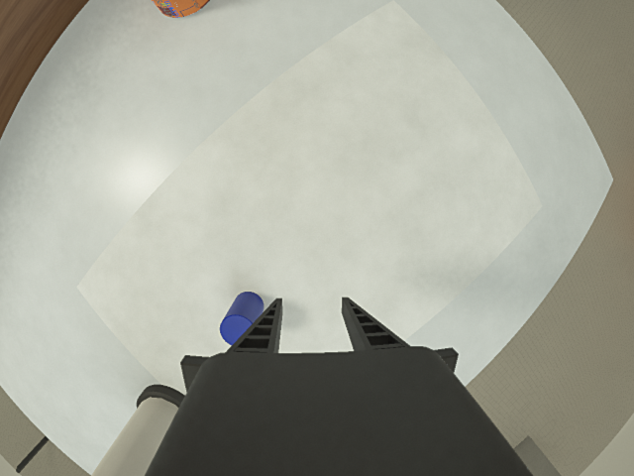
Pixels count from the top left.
the cylinder @ 241,315 or point 483,211 nearer camera = cylinder @ 241,315
point 223,152 distance from lens (inches) = 11.3
depth to point 25,167 (inches) = 10.5
sensor-to-point 400,6 distance (inches) = 10.6
camera depth of point 116,228 (inches) = 11.5
point 165,63 depth estimate (inches) = 10.5
depth reading for point 70,126 (inches) = 10.5
